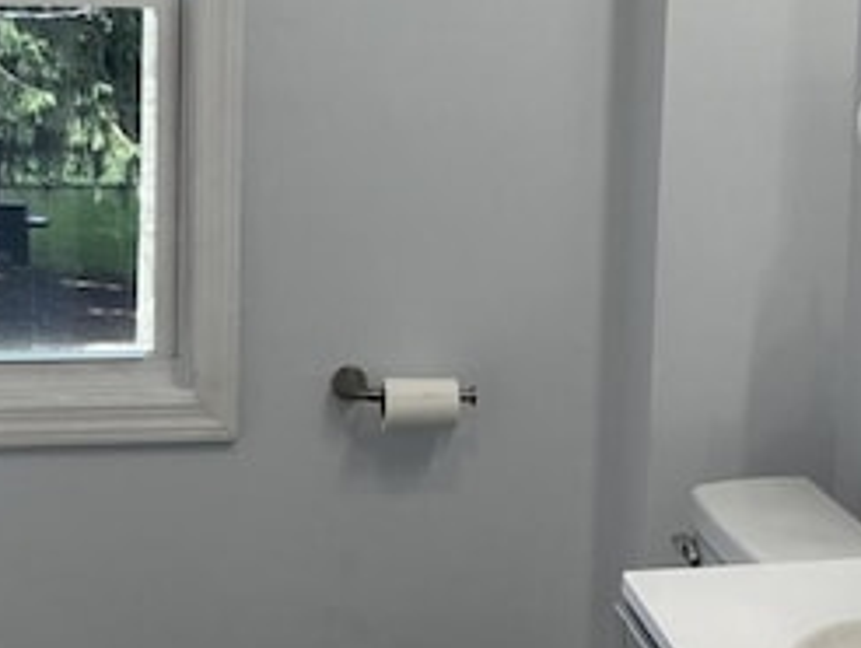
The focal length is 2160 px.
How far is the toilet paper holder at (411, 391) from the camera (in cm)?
310.0
